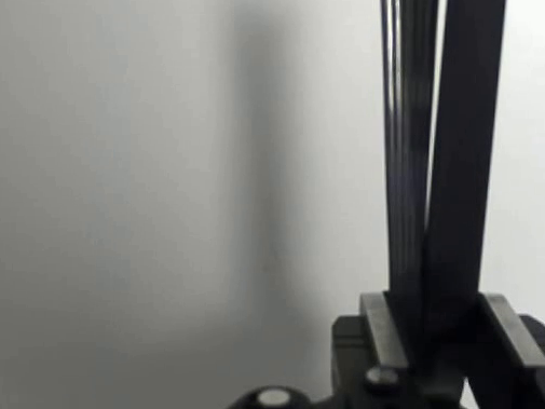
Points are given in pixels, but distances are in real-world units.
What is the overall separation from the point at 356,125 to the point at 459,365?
0.096 meters

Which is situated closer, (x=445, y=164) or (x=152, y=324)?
(x=445, y=164)

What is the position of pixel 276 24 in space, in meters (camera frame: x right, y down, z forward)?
(0.002, -0.055, 0.232)

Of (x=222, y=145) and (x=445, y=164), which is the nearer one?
(x=445, y=164)

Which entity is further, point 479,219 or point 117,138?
point 117,138

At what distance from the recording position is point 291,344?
0.807ft

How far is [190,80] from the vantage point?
236 mm

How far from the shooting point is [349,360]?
13.8cm

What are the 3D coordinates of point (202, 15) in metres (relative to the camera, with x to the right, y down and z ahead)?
(-0.021, -0.058, 0.233)

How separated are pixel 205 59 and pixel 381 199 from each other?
71 millimetres

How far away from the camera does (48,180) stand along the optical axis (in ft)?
0.797

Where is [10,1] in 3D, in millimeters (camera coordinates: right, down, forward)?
(-81, -62, 236)

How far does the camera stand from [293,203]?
0.239m

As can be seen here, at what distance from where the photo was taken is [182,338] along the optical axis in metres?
0.248

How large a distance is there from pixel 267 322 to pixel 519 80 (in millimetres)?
111

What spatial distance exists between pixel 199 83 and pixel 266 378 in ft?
0.327

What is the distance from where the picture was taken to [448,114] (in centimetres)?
14.7

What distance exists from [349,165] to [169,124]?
0.058 m

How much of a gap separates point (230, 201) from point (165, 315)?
4.5 centimetres

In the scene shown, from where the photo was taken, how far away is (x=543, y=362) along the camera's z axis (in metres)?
0.131

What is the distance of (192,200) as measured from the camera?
0.241 m
